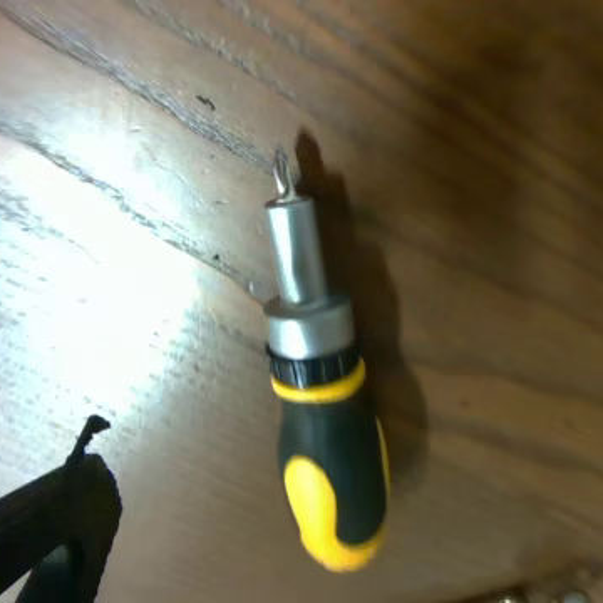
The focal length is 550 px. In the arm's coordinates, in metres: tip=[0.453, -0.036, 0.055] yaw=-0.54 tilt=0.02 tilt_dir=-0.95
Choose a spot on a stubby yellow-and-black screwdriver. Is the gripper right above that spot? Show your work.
Stubby yellow-and-black screwdriver: pixel (334, 454)
Where the gripper would land: (368, 343)
Gap right in the picture ≈ -0.009 m
Gap up in the picture ≈ -0.023 m
Picture right, in the arm's axes = (cos(yaw), sin(yaw)) = (cos(-0.54), sin(-0.54)) = (0.858, -0.514)
Picture up, in the arm's axes = (-sin(yaw), cos(yaw)) = (0.514, 0.858)
Move = gap right × picture right + gap up × picture up = -0.009 × (0.858, -0.514) + (-0.023) × (0.514, 0.858) = (-0.020, -0.015) m
Goal = tip + move = (0.453, -0.036) + (-0.020, -0.015) = (0.433, -0.051) m
Distance to move = √((-0.020)² + (-0.015)²) = 0.025 m
Lined up (within 0.02 m)? 0.025 ≥ 0.02, so no
